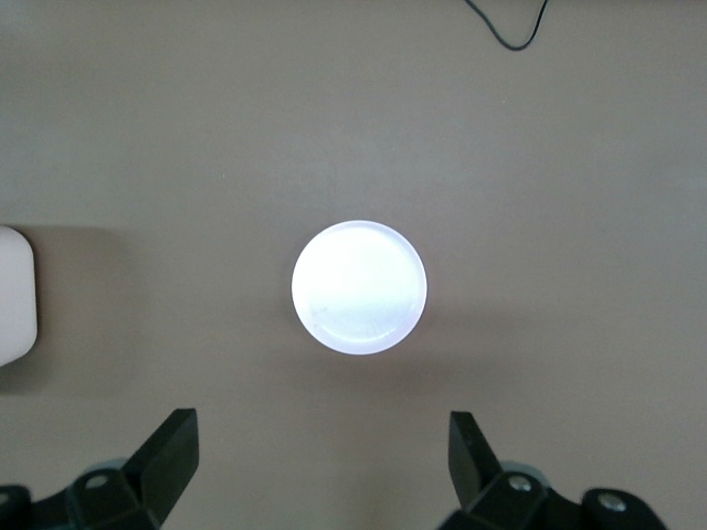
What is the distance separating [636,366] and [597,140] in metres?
0.321

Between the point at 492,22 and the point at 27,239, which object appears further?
the point at 27,239

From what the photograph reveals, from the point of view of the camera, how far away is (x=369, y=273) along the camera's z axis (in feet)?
1.979

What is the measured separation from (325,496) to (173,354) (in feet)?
1.017

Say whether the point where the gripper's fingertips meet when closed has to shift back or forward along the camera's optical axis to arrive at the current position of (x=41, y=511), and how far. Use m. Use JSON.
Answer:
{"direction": "back", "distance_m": 0.062}

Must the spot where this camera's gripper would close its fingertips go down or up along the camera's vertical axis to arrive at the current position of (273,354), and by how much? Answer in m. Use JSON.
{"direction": "down", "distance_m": 0.069}

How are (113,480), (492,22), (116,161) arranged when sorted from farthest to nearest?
(116,161), (492,22), (113,480)

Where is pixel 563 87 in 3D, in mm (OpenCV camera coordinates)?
(282, -244, 576)

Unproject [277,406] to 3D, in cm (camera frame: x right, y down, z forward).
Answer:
(-11.6, 20.7, 63.1)

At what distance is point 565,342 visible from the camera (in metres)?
0.603

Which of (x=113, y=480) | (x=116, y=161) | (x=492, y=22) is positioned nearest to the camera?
(x=113, y=480)

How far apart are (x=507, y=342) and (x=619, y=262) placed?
19.0 cm

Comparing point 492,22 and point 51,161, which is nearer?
point 492,22

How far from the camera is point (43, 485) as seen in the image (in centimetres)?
66.0

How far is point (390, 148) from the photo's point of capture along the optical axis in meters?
0.593

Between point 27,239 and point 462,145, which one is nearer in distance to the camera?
point 462,145

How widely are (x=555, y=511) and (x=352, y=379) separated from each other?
53.4cm

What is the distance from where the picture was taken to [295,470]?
2.092ft

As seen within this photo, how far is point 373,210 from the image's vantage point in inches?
23.67

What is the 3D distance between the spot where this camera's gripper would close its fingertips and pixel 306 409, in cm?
49.3

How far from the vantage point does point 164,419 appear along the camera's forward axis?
64.2 centimetres

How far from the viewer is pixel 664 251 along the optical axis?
586mm

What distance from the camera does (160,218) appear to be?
2.025 ft

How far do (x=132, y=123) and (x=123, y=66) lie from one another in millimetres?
80

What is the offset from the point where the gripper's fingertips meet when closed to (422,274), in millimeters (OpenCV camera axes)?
(102, -50, 427)

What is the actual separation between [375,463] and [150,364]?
1.197 ft

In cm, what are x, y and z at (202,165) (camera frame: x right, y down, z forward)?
(-21.9, -14.6, 60.8)
